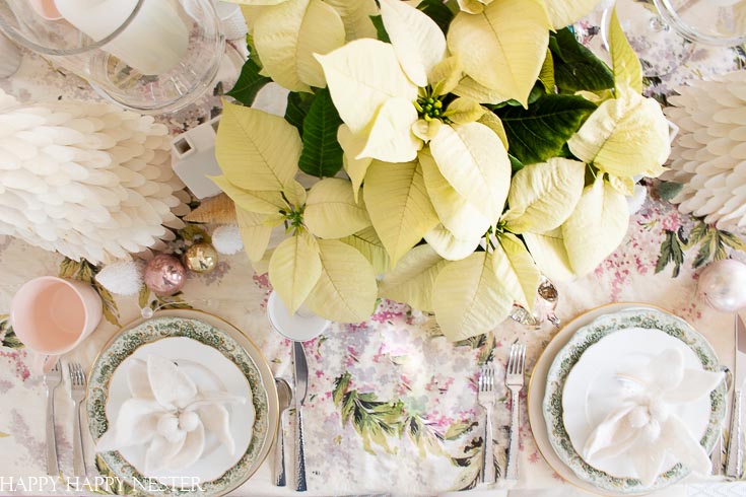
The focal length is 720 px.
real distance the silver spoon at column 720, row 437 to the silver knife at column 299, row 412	63.3 cm
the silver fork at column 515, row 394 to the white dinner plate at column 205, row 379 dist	45.3 cm
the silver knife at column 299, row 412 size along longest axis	21.8 cm
